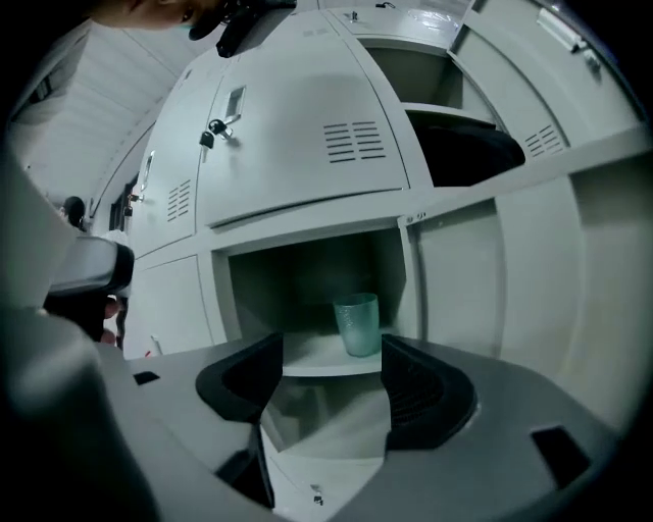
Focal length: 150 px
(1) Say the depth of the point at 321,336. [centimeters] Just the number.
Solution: 33.2
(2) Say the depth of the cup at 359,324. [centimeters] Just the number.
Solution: 23.0
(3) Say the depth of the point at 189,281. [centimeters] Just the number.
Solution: 18.0
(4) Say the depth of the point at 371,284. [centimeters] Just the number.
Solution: 52.5
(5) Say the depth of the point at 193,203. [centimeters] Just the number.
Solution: 17.8
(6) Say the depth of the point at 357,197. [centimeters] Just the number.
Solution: 15.1
